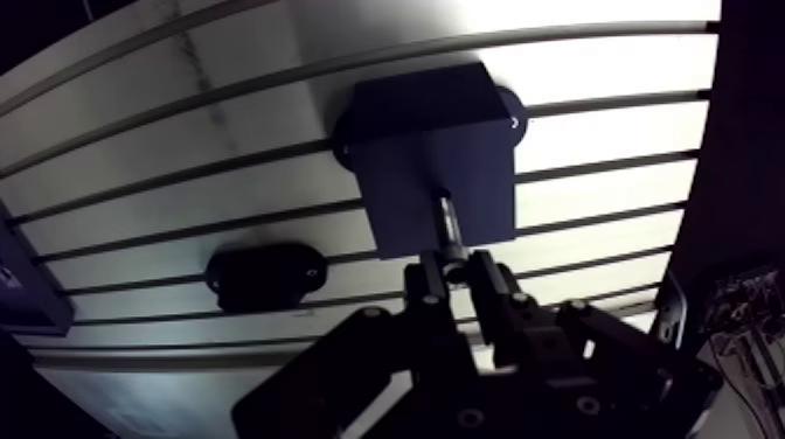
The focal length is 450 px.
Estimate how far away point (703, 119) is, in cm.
25.1
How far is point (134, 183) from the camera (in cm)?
30.5
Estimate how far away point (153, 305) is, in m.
0.39
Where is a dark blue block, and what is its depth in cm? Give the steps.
Location: (432, 152)
Opposite edges: (353, 173), (514, 148)
Apparent span = sqrt((514 - 353)**2 + (173 - 148)**2) = 163 px
Actual span ~ 7.5 cm
Depth = focal length * actual span / apparent span = 450 * 7.5 / 163 = 20.7 cm
